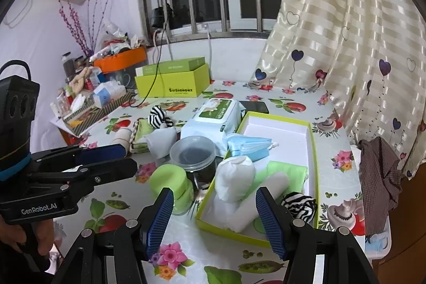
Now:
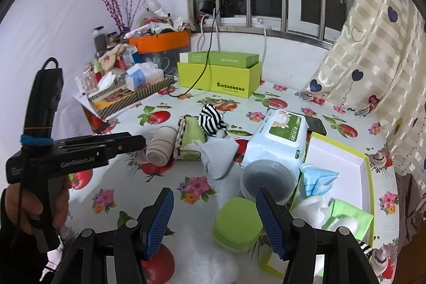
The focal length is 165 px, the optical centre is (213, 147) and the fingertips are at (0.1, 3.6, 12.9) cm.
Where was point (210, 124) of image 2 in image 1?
[156, 120]
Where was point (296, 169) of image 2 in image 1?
[223, 140]
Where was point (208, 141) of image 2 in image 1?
[152, 132]
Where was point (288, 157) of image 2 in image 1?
[214, 131]
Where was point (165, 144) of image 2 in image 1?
[122, 142]
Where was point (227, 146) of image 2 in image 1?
[166, 133]
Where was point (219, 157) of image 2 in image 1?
[159, 142]
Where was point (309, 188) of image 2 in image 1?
[235, 153]
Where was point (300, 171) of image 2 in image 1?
[226, 141]
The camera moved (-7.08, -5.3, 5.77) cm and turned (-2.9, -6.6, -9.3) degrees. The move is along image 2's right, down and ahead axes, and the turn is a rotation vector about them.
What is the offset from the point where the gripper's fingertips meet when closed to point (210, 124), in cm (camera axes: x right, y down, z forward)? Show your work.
Same point in image 1: (156, 120)
Lens distortion: too large to triangulate
Estimated depth ≈ 31.5 cm
Right of the camera = (x − centre x) × depth ÷ focal length = (210 − 213) × 31.5 ÷ 165 = -0.6 cm
Down from the camera = (y − centre y) × depth ÷ focal length = (124 − 147) × 31.5 ÷ 165 = -4.4 cm
Offset = (right, down, depth) − fingertips = (-0.6, -4.4, 31.5) − (0.1, 3.6, 12.9) = (-0.7, -8.0, 18.6) cm
Would the fingertips close on that exact spot? no
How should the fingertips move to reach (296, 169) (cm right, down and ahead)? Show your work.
Same point in image 1: (223, 140)
Lens distortion: too large to triangulate
Estimated depth ≈ 22.1 cm
Right of the camera ≈ 12.2 cm
Down from the camera ≈ 3.2 cm
Offset = (right, down, depth) − fingertips = (12.2, 3.2, 22.1) − (0.1, 3.6, 12.9) = (12.1, -0.4, 9.2) cm
Would the fingertips close on that exact spot? no
